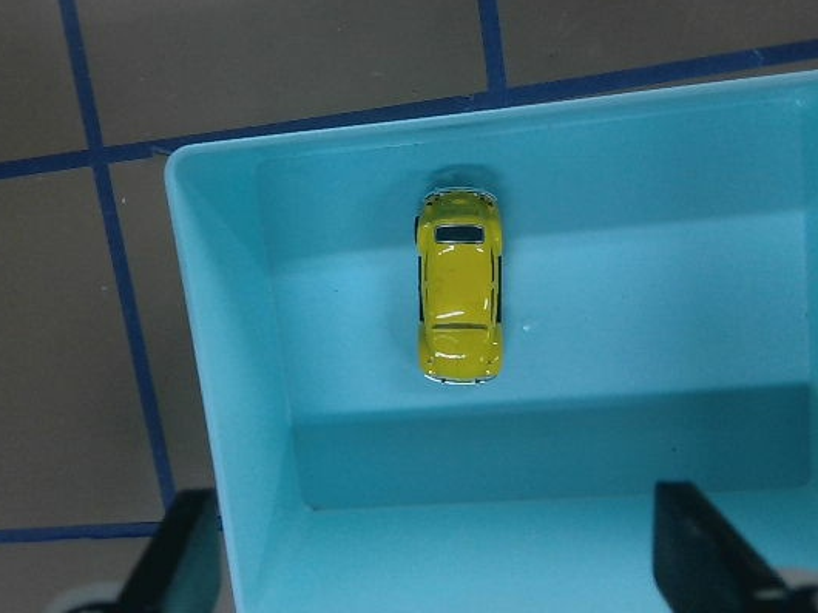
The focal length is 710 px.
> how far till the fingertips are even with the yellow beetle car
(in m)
Around 0.220 m.
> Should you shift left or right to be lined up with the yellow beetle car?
Right.
